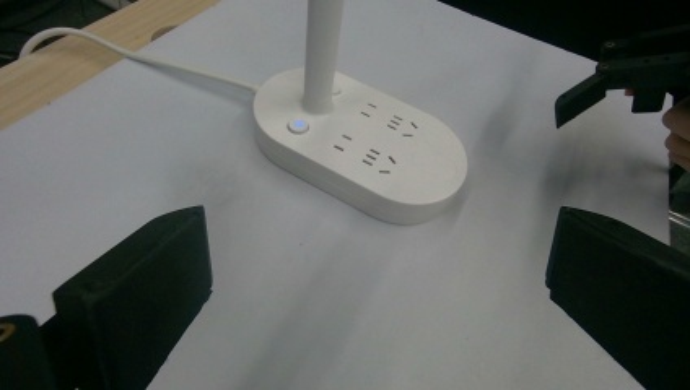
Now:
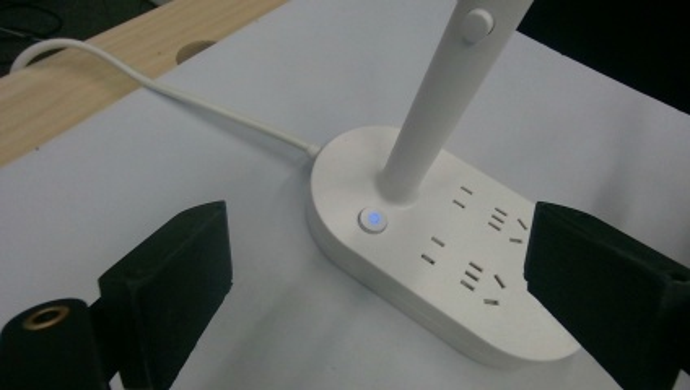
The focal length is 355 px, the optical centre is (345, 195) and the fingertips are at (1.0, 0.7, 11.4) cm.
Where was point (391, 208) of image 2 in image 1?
[312, 118]
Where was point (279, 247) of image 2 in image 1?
[233, 156]
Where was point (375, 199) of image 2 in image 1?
[300, 113]
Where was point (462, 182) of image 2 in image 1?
[369, 100]
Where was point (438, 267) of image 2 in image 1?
[346, 152]
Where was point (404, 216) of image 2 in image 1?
[322, 122]
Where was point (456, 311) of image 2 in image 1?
[359, 178]
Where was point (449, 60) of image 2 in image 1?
out of view
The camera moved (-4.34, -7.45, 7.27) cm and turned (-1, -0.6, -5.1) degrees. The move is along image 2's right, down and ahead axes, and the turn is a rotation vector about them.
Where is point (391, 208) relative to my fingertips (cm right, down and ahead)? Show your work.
Match in image 1: (312, 118)
Lens distortion: small
Corrected for the turn = (312, 118) rotated by (1, 0.6, 5.1) degrees = (323, 109)
Parallax in y = 109 - 208 = -99 px
Pixels from centre = 109 - 195 = -86 px
Depth = (focal length * move down - pixels from centre * move ahead) / parallax = (355 * (-7.45) - (-86) * 7.27) / (-99) = (-2644.75 - (-625.22)) / (-99) = -2019.53 / (-99) = 20.4 cm
Right of the camera = (x - centre x) * depth / focal length = (391 - 345) * 20.4 / 355 = 2.6 cm
Down from the camera = (y - centre y) * depth / focal length = (208 - 195) * 20.4 / 355 = 0.7 cm
Offset = (right, down, depth) - fingertips = (2.6, 0.7, 20.4) - (1.0, 0.7, 11.4) = (1.6, 0.0, 9.0) cm
Between the fingers? no
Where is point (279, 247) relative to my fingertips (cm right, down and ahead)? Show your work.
Match in image 1: (233, 156)
Lens distortion: small
Corrected for the turn = (233, 156) rotated by (1, 0.6, 5.1) degrees = (241, 140)
Parallax in y = 140 - 247 = -107 px
Pixels from centre = 140 - 195 = -55 px
Depth = (focal length * move down - pixels from centre * move ahead) / parallax = (355 * (-7.45) - (-55) * 7.27) / (-107) = (-2644.75 - (-399.85)) / (-107) = -2244.9 / (-107) = 21.0 cm
Right of the camera = (x - centre x) * depth / focal length = (279 - 345) * 21.0 / 355 = -3.9 cm
Down from the camera = (y - centre y) * depth / focal length = (247 - 195) * 21.0 / 355 = 3.1 cm
Offset = (right, down, depth) - fingertips = (-3.9, 3.1, 21.0) - (1.0, 0.7, 11.4) = (-4.9, 2.4, 9.6) cm
Between the fingers? no
